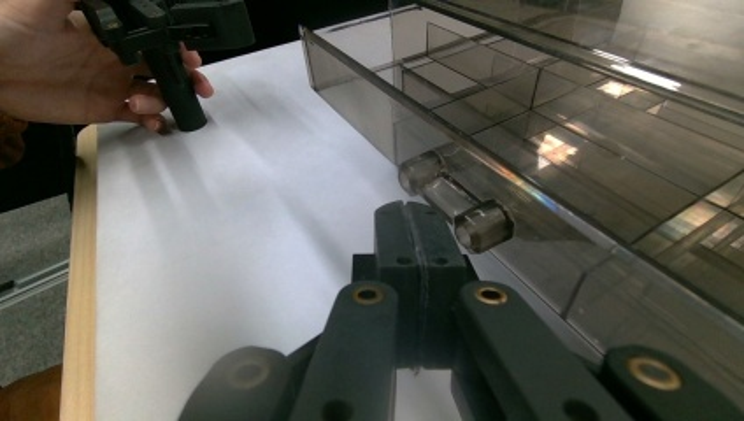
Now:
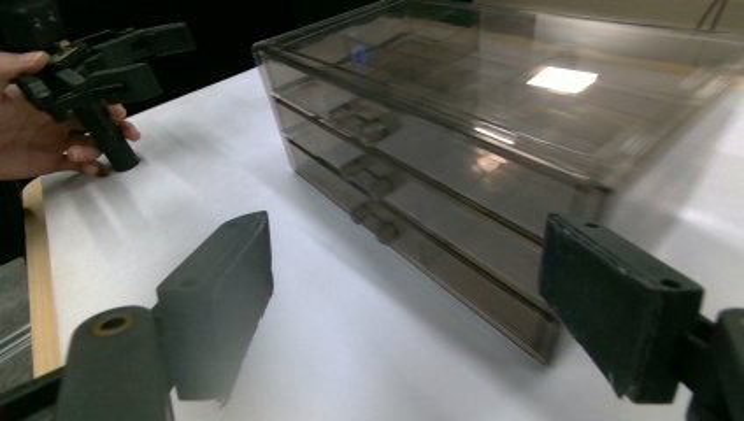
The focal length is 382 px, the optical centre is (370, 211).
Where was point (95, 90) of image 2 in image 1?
[173, 28]
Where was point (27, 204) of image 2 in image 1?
[79, 152]
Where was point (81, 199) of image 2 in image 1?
[138, 158]
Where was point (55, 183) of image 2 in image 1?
[111, 134]
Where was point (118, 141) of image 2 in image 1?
[188, 95]
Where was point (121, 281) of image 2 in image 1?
[177, 277]
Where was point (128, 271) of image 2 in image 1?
[187, 264]
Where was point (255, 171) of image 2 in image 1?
[346, 156]
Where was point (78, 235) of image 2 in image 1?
[130, 204]
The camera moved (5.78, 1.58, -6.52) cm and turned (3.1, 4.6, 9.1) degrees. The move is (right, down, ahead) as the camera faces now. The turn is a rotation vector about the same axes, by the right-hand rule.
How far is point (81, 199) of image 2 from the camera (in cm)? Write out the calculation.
Match in image 1: (138, 158)
Lens distortion: small
With the camera's turn undone = (138, 158) rotated by (-3.1, -4.6, -9.1) degrees = (91, 218)
Shift in y = 218 − 199 = 19 px
Pixels from centre = 218 − 211 = 7 px
Depth = (focal length × move down − pixels from centre × move ahead) ÷ shift = (382 × 1.58 − 7 × (-6.52)) ÷ 19 = (603.56 − (-45.64)) ÷ 19 = 649.2 ÷ 19 = 34.2 cm
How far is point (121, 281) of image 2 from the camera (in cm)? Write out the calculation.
Match in image 1: (177, 277)
Lens distortion: small
With the camera's turn undone = (177, 277) rotated by (-3.1, -4.6, -9.1) degrees = (150, 336)
Shift in y = 336 − 281 = 55 px
Pixels from centre = 336 − 211 = 125 px
Depth = (focal length × move down − pixels from centre × move ahead) ÷ shift = (382 × 1.58 − 125 × (-6.52)) ÷ 55 = (603.56 − (-815)) ÷ 55 = 1418.56 ÷ 55 = 25.8 cm
